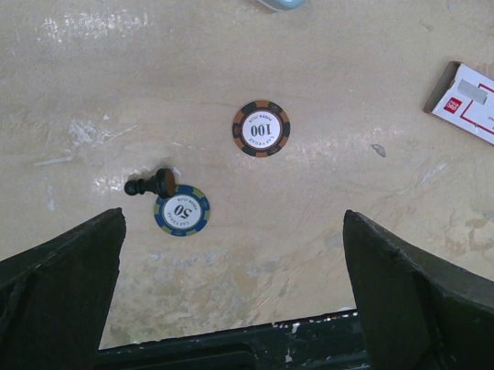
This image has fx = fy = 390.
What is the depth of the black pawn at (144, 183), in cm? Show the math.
True size ≈ 3.4 cm
Opposite edges: (125, 183), (175, 183)
Apparent size = 175 − 125 = 50 px
Distance from the camera = focal length × true size ÷ apparent size = 390 × 3.4 ÷ 50 = 26.5 cm
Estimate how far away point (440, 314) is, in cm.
7.3
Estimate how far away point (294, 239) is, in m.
0.30
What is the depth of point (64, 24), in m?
0.24
